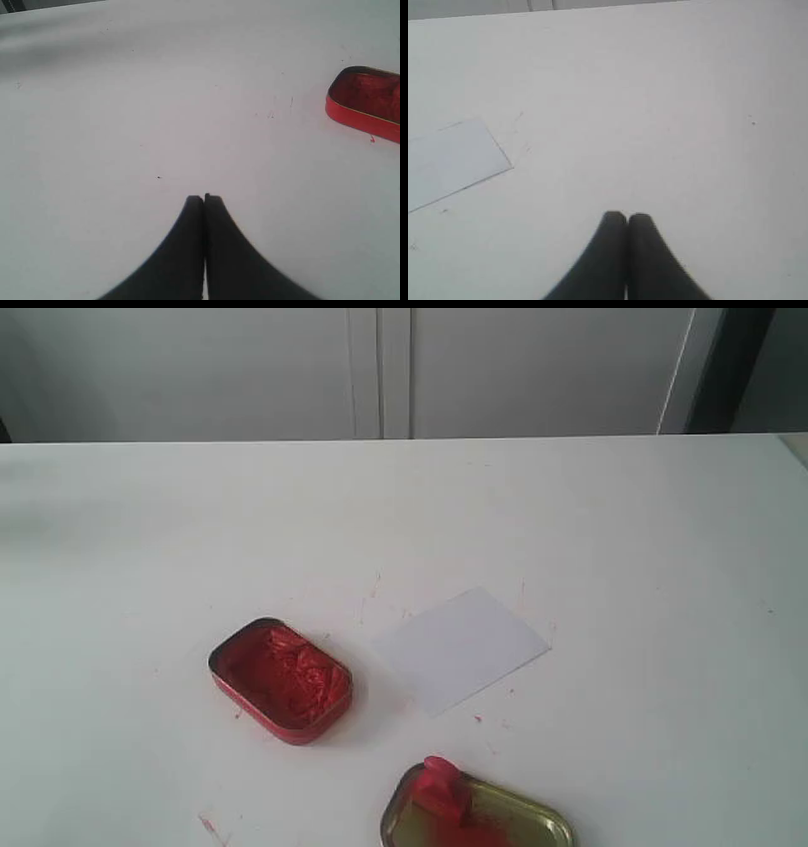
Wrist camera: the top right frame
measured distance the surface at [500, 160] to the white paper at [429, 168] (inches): 2.7
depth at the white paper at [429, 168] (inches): 16.6
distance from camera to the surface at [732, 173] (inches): 14.3
